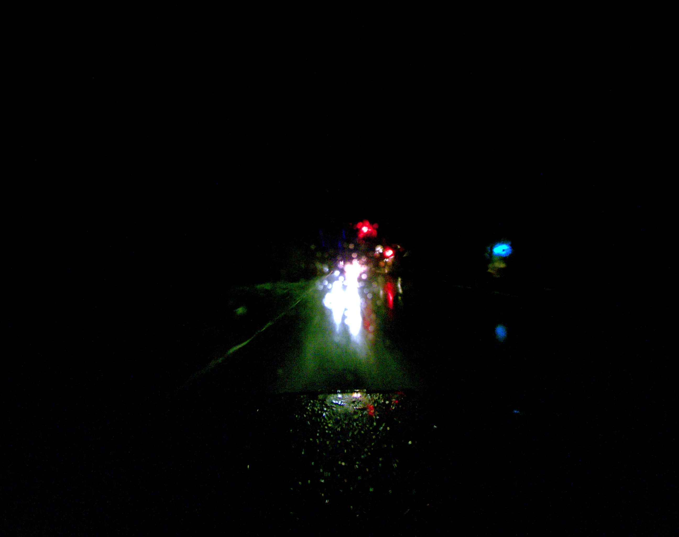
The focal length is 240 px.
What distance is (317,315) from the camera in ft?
27.2

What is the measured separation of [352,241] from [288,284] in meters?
31.4

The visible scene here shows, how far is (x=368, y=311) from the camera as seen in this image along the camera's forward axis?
8.68 m

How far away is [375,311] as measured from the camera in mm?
8492

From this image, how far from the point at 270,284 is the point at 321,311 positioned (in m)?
13.6

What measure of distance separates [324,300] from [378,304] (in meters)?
2.80

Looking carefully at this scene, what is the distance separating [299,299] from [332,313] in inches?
171

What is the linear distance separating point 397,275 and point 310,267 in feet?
35.7

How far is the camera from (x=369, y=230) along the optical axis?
35.1m

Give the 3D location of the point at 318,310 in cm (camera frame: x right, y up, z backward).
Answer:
(-85, -151, -931)

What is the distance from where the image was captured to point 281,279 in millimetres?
24684

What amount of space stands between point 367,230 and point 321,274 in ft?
32.7

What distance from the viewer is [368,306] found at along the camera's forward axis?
9522 millimetres

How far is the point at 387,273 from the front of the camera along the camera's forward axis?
32.5 metres

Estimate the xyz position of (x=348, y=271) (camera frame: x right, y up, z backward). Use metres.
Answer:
(0.82, -0.03, -25.09)

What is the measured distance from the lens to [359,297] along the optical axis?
12.3 metres

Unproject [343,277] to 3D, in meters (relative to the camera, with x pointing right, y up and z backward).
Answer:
(0.23, -0.66, -23.61)

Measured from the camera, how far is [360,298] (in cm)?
1203
